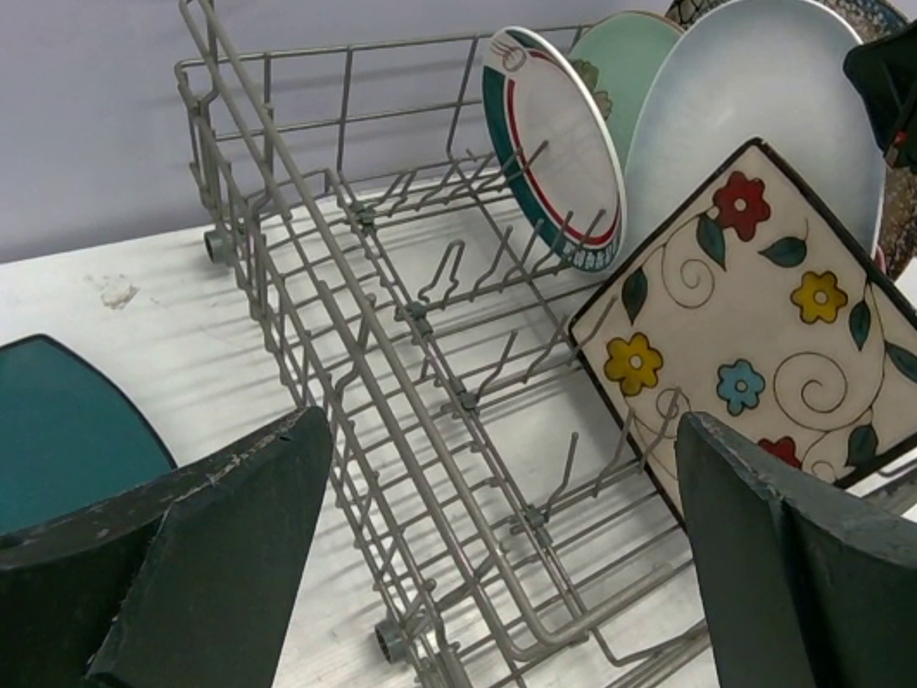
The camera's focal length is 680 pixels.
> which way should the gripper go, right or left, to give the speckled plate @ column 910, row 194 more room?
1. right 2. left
2
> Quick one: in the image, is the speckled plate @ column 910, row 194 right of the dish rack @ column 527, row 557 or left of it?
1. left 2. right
2
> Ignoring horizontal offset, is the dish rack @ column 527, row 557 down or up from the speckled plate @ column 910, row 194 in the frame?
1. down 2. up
1
